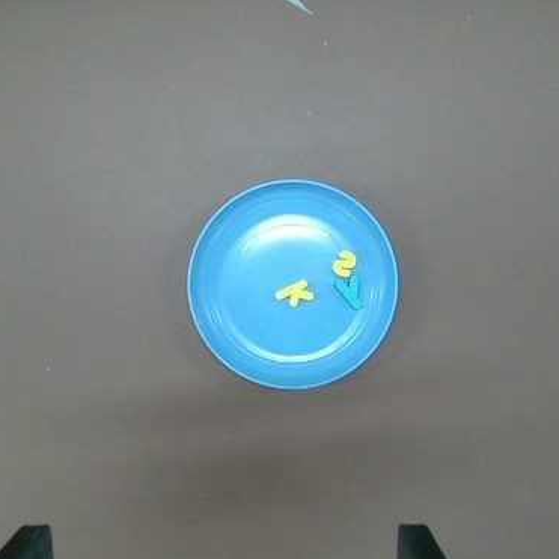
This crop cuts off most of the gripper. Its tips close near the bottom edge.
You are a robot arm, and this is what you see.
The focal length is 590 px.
How far must the end effector travel sideways and vertically to aim directly at the blue plate at (294, 281) in cm?
Answer:
3.9 to the right, 6.2 up
Along the line the hand is pointing, how far ahead of the fingertips does the blue plate at (294, 281) lie in cm?
Answer:
40.7
